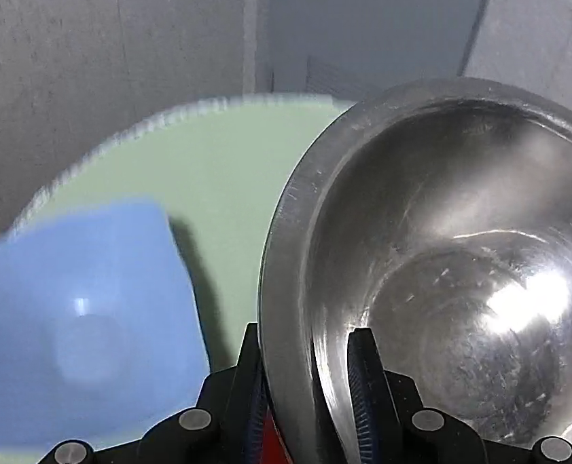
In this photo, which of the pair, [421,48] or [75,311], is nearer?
[75,311]

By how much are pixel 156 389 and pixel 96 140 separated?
4.133 ft

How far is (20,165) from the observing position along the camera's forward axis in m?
1.140

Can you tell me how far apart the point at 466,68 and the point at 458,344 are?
1.279 m

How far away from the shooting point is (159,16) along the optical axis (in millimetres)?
1233

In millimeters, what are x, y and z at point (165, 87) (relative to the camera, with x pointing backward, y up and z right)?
(-1442, 528, -449)

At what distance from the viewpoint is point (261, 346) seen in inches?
4.28

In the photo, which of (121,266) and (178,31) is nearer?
(121,266)

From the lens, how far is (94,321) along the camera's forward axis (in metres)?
0.325

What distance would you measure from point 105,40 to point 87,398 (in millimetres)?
1191

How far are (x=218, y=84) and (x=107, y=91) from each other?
514mm

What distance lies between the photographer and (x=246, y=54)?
5.458ft

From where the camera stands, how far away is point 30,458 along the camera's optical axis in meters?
0.246

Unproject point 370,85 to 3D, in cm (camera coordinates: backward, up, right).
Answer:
(-153.5, 56.6, 32.3)

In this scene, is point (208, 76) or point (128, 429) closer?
point (128, 429)

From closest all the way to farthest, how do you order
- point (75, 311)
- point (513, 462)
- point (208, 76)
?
point (513, 462)
point (75, 311)
point (208, 76)

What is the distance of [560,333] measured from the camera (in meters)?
0.162

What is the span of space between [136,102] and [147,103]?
4.8 centimetres

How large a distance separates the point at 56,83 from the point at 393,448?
52.72 inches

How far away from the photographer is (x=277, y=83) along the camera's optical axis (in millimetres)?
1877

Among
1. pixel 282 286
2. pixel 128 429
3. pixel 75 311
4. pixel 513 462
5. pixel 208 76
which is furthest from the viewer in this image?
pixel 208 76

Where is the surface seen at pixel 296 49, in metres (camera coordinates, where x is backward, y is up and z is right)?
(-1.672, 0.775, 0.039)

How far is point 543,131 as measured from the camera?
0.529ft
